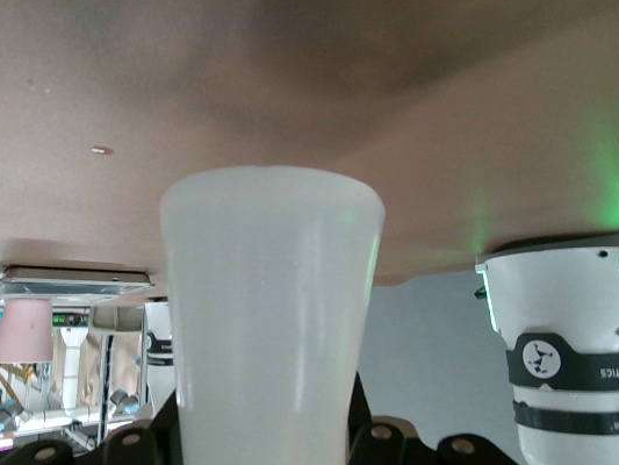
Question: is the spot at 74,152 nearer to camera compared to the spot at 288,363
True or false?
Answer: False.

Question: Determine whether the spot at 173,50 is positioned at a distance of less than 20 cm from the camera. True or false?
Answer: True.

Question: Tell me the distance between the camera and the spot at 215,78. In centimeters, please.
Answer: The camera sees the spot at 215,78 at a depth of 14.8 cm.

Question: camera to the spot at 218,87 distance pls
In centimeters, please.
Answer: Measured from the camera, the spot at 218,87 is 15.4 cm away.

